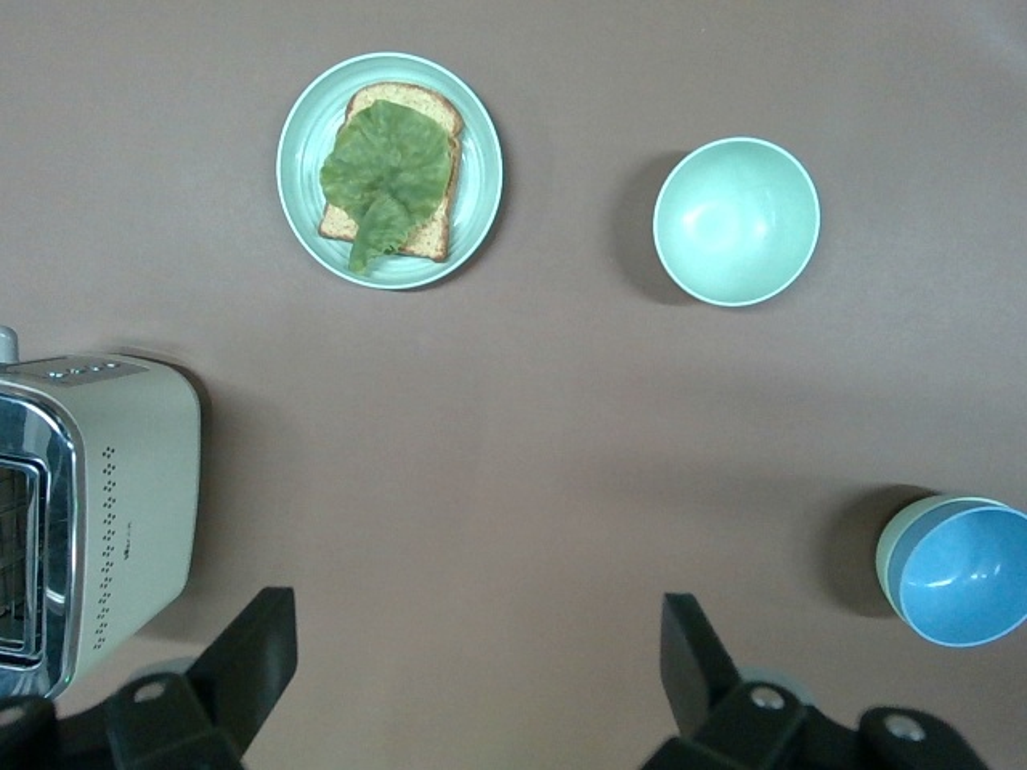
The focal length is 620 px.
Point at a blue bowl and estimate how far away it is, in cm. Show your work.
Location: (968, 576)
Opposite edges: (950, 496), (950, 647)
Span in the image = 647 - 496 = 151 px
True span ≈ 13.3 cm
Depth = focal length × true span / span in the image = 620 × 13.3 / 151 = 54.6 cm
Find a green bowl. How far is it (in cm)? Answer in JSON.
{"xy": [888, 552], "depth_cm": 55.0}
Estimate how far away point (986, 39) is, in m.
0.53
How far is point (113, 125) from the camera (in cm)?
56.7
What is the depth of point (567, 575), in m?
0.62
